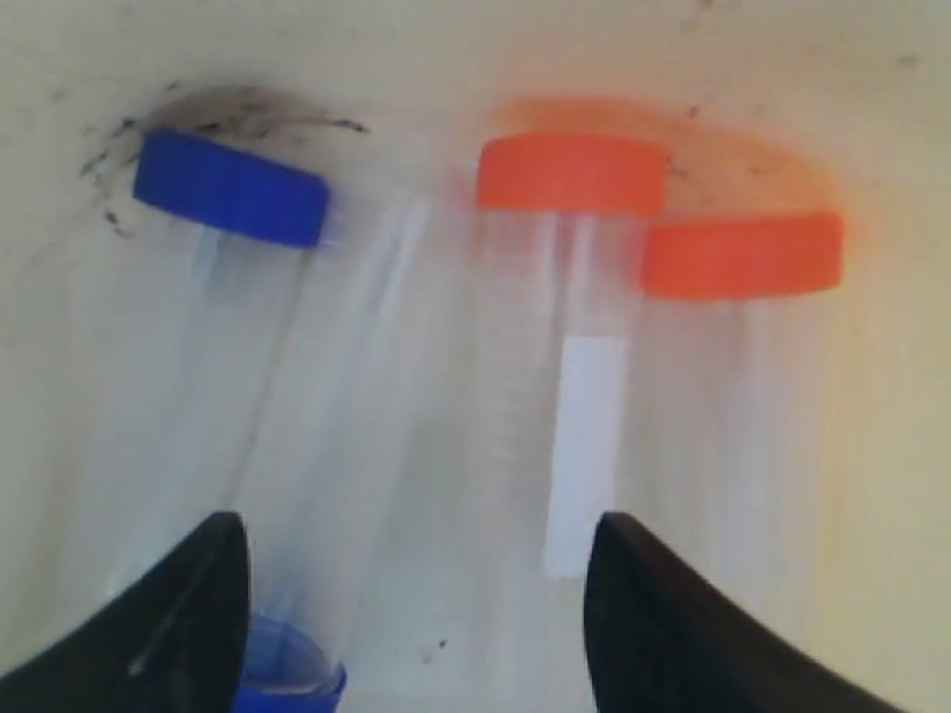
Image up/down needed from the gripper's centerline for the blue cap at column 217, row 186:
Up.
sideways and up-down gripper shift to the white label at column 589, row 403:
1.4 inches to the right / 0.1 inches up.
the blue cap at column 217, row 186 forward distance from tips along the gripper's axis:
1.7 inches.
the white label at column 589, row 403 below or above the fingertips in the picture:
Above.
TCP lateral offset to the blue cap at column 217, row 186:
1.4 inches to the left.
